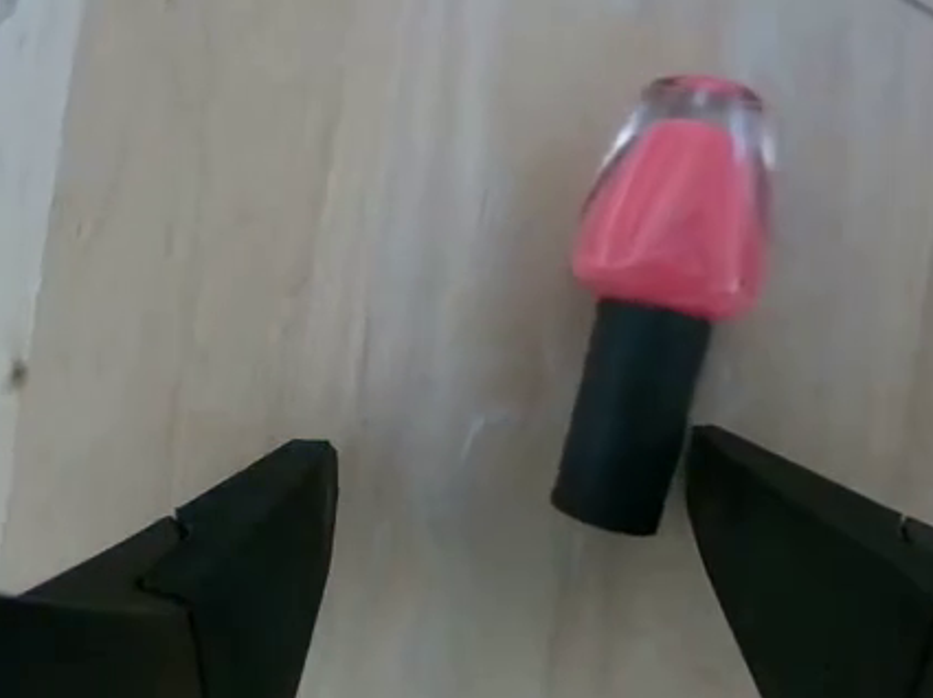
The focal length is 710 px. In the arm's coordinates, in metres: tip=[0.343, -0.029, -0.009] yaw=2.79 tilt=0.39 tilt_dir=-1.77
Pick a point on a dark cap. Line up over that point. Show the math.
Dark cap: at (628, 420)
Spot straight below the gripper: (512, 451)
Error right in the image ≈ 0.015 m
Error up in the image ≈ 0.006 m
Image right, in the arm's axes = (cos(yaw), sin(yaw)) = (cos(2.79), sin(2.79)) = (-0.939, 0.344)
Image up, in the arm's axes = (-sin(yaw), cos(yaw)) = (-0.344, -0.939)
Move = error right * image right + error up * image up = 0.015 * (-0.939, 0.344) + 0.006 * (-0.344, -0.939) = (-0.016, 0.000) m
Target = tip + move = (0.343, -0.029) + (-0.016, 0.000) = (0.327, -0.029) m
Distance to move = sqrt((-0.016)^2 + 0.000^2) = 0.016 m
Lined up before the move (within 0.02 m)? 0.016 < 0.02, so yes
